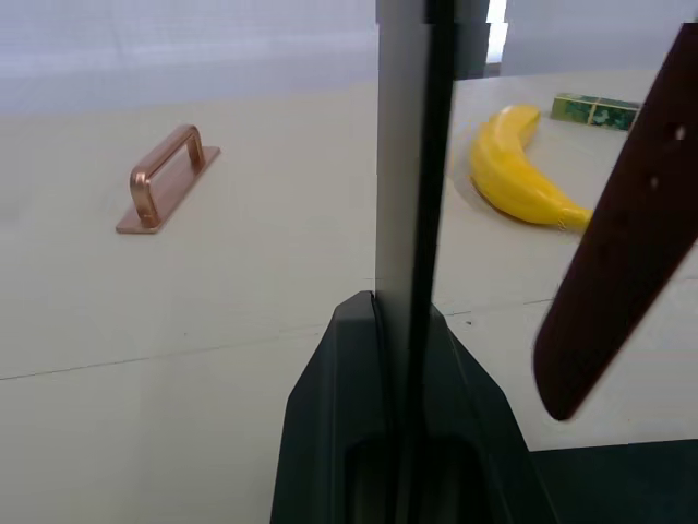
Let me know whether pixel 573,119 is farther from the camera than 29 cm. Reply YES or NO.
YES
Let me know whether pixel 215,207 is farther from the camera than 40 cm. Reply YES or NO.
NO
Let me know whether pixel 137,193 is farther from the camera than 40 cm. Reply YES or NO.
NO
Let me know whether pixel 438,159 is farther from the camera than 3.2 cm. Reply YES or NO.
YES
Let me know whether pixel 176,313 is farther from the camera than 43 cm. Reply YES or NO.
NO
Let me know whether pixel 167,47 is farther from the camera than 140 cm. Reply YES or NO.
NO
